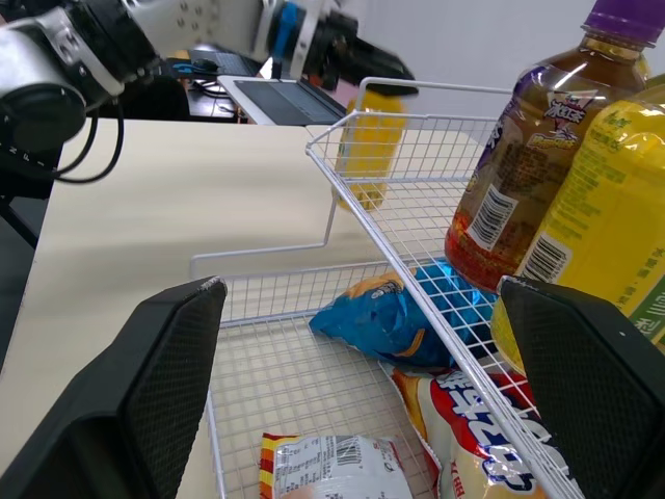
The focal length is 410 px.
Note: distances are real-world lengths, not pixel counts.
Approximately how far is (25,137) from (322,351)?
0.913 ft

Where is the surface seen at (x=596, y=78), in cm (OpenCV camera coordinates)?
(11.6, -7.6, 18.0)

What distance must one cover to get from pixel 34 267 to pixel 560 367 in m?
0.432

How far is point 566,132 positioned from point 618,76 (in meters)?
0.030

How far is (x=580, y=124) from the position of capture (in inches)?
7.17

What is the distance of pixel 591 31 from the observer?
0.181m

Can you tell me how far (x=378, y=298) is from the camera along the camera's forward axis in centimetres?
28.2

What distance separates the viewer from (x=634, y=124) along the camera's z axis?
0.467 feet

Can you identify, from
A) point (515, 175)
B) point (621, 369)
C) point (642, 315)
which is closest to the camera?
point (621, 369)

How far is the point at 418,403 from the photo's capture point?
288 millimetres

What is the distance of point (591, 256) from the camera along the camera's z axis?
16.4cm

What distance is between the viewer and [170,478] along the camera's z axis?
0.070 m

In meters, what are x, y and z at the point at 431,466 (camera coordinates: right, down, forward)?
(0.064, 0.143, 0.269)

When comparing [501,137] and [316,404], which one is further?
[316,404]

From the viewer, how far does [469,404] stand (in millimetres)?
265

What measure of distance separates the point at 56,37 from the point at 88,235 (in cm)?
19.6

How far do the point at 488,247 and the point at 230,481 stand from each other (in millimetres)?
218

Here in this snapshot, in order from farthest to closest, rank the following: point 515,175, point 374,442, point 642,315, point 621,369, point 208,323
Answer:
point 374,442 → point 515,175 → point 642,315 → point 208,323 → point 621,369

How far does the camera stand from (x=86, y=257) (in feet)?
1.292

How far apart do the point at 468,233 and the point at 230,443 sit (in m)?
0.212

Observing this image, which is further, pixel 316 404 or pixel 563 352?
pixel 316 404

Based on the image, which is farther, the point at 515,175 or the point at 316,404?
the point at 316,404

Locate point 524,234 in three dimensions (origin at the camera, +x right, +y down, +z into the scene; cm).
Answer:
(10.1, -0.8, 21.9)
